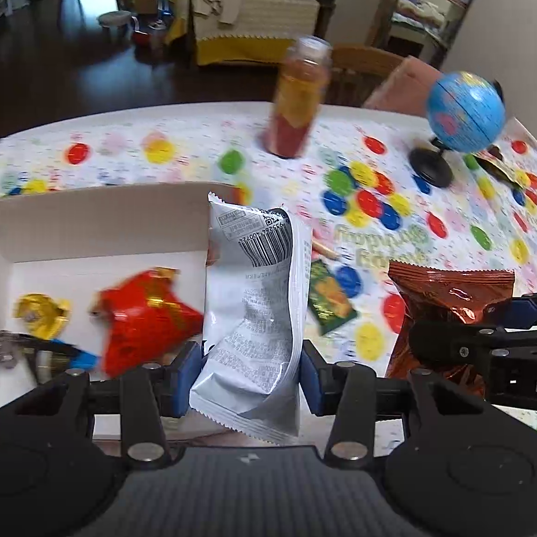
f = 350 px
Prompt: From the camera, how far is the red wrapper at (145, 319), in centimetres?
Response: Approximately 28.6 centimetres.

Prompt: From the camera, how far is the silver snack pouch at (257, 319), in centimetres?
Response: Approximately 15.4 centimetres.

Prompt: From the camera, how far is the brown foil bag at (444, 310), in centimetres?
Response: Approximately 15.2 centimetres.

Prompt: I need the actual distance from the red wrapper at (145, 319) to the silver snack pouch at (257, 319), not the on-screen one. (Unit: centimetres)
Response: Looks like 16.2 centimetres.

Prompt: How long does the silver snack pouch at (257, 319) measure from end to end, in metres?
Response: Roughly 0.100 metres.

